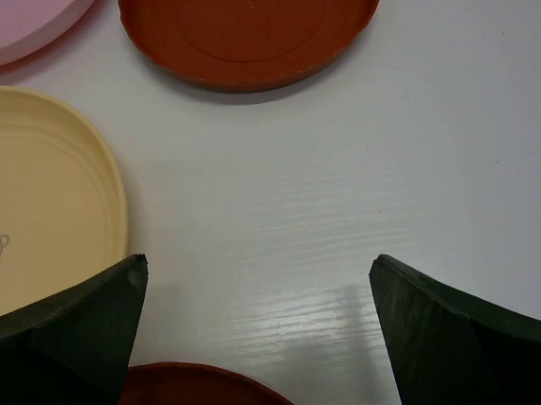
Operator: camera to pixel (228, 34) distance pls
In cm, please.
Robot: Pixel (228, 34) sits about 25.1 cm away.
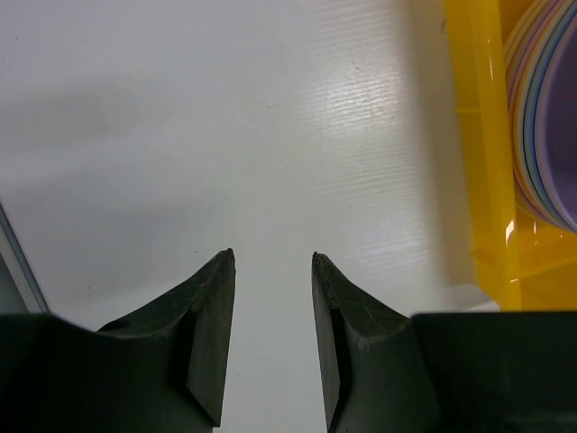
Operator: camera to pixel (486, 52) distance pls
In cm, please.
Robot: Pixel (486, 52) sits about 21.3 cm away.
